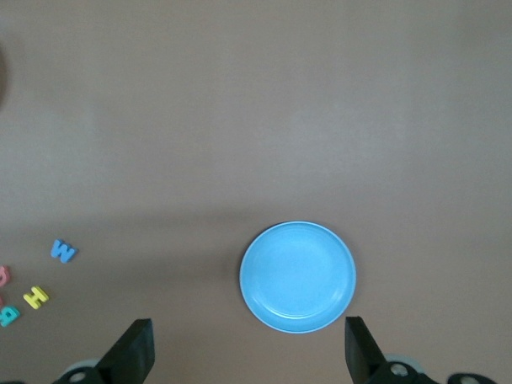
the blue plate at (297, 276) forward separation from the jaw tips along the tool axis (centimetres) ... 39
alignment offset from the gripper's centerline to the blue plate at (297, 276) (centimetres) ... right by 6, down by 11
